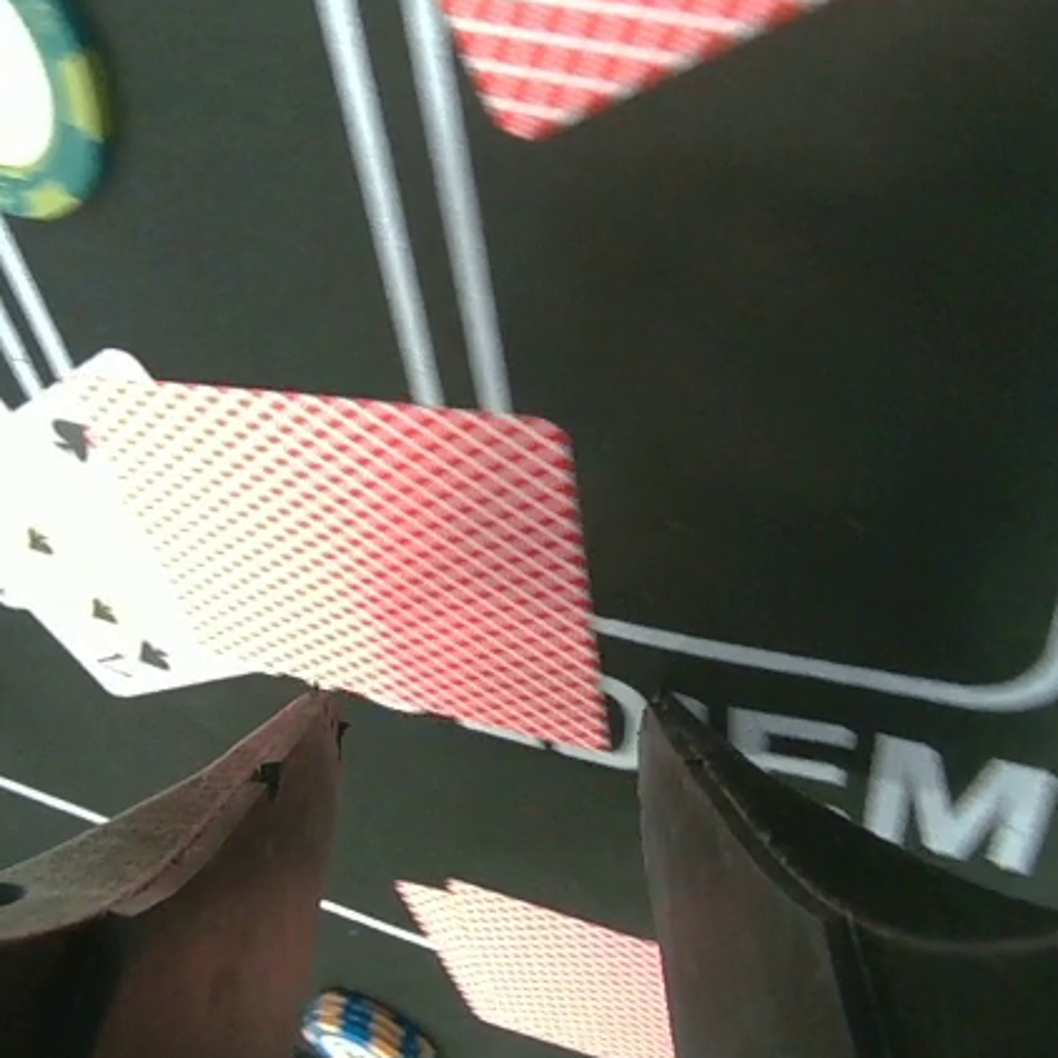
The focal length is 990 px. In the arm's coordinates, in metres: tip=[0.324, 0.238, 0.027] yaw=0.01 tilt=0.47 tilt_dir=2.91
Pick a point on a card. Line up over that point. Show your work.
Card: pixel (384, 552)
Going straight down, the gripper lands at: (518, 668)
Error right in the picture ≈ -0.023 m
Error up in the picture ≈ 0.016 m
Picture right, in the arm's axes = (cos(yaw), sin(yaw)) = (cos(0.01), sin(0.01)) = (1.000, 0.010)
Picture up, in the arm's axes = (-sin(yaw), cos(yaw)) = (-0.010, 1.000)
Move = error right · picture right + error up · picture up = -0.023 · (1.000, 0.010) + 0.016 · (-0.010, 1.000) = (-0.023, 0.016) m
Target = tip + move = (0.324, 0.238) + (-0.023, 0.016) = (0.301, 0.254) m
Distance to move = √((-0.023)² + 0.016²) = 0.028 m
Lined up before the move (within 0.02 m)? 0.028 ≥ 0.02, so no
